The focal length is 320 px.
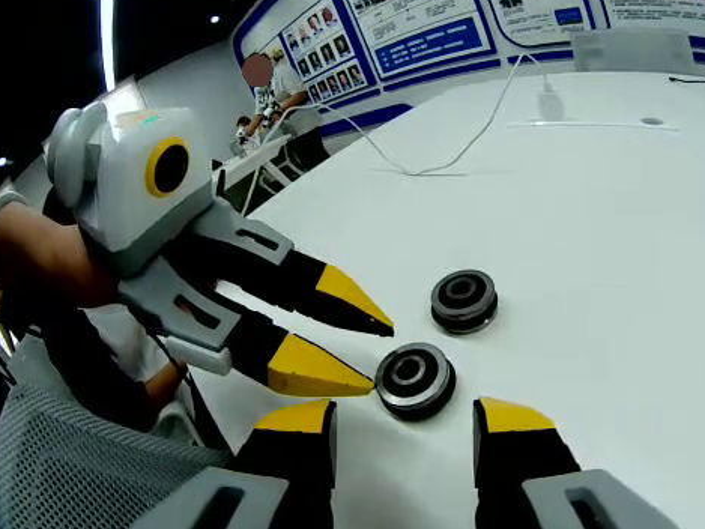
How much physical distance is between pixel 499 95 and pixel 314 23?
9.214 ft

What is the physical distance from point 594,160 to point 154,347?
0.93 meters

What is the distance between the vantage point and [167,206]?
13.5cm

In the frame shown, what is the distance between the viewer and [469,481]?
116mm

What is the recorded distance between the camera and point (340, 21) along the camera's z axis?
7.679ft

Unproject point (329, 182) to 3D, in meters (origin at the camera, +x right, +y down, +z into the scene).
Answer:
(-0.044, -0.151, 0.577)

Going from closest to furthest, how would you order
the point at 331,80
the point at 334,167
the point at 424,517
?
the point at 424,517, the point at 334,167, the point at 331,80

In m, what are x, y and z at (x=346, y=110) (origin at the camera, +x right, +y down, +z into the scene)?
(-0.109, -1.632, 3.111)

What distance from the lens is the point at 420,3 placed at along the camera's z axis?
1.77 metres

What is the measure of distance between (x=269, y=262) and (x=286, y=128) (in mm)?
2428

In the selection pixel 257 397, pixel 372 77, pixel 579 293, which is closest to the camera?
pixel 579 293

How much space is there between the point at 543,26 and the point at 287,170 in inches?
82.90

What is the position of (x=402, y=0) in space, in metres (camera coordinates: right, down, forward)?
(0.290, -2.068, 1.839)

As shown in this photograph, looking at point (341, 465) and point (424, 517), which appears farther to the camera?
point (341, 465)

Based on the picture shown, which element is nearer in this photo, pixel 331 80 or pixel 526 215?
pixel 526 215

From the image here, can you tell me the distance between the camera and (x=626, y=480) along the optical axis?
7.3 centimetres

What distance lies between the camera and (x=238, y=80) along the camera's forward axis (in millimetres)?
3812

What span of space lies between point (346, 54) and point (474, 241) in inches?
120.94

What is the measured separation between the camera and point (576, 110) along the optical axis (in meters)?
0.42

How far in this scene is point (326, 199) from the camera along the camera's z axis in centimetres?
50.6

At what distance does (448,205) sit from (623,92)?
0.57 m

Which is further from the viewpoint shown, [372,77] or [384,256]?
[372,77]

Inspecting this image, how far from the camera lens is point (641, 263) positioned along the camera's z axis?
0.15 m
